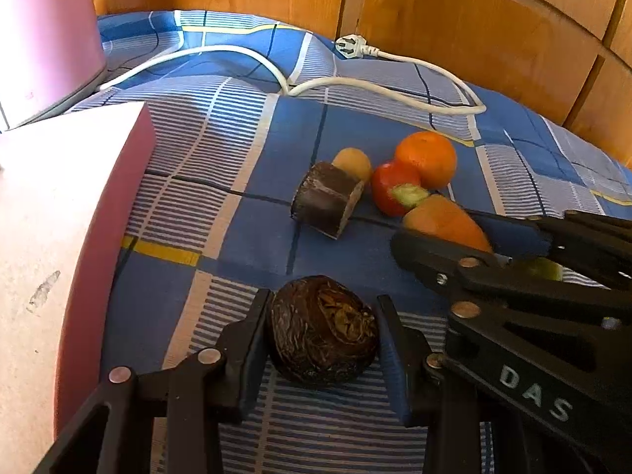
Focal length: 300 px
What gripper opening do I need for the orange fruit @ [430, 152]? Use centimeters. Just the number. 3.7
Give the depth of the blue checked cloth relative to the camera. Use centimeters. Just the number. 13.7
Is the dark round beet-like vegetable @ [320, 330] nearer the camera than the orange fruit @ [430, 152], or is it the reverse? dark round beet-like vegetable
